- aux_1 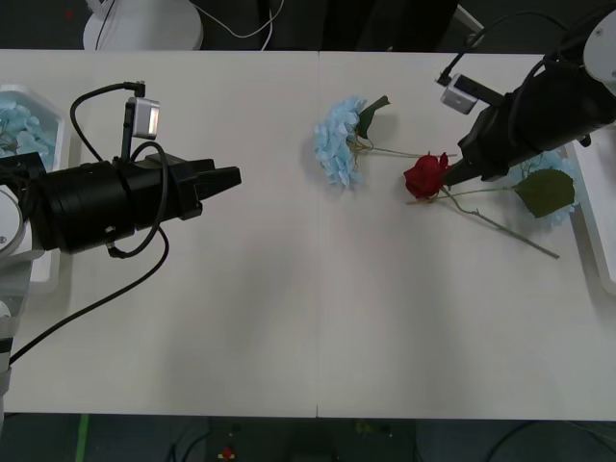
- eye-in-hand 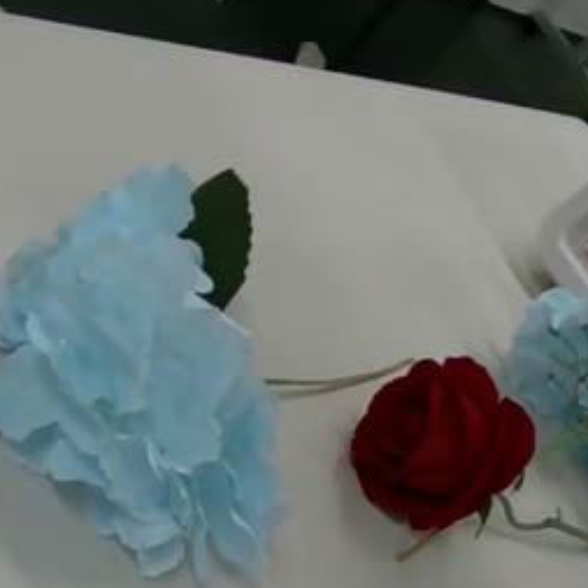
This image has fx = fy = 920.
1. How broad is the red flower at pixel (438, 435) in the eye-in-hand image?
About 8.6 centimeters.
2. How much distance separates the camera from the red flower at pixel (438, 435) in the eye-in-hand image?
The red flower at pixel (438, 435) in the eye-in-hand image sits about 44.3 centimeters away.
